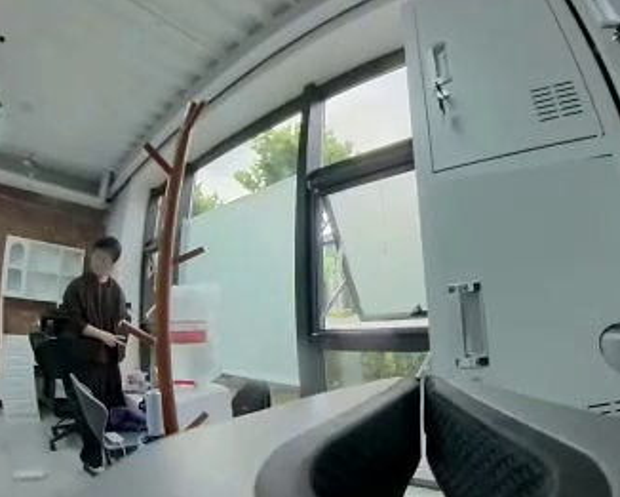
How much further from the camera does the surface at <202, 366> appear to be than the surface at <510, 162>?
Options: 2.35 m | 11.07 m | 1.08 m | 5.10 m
1.08 m

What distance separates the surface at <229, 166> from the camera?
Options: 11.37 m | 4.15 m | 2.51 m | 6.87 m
2.51 m

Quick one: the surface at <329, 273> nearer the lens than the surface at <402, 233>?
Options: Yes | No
No

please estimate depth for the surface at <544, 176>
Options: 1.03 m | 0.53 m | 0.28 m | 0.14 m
0.28 m

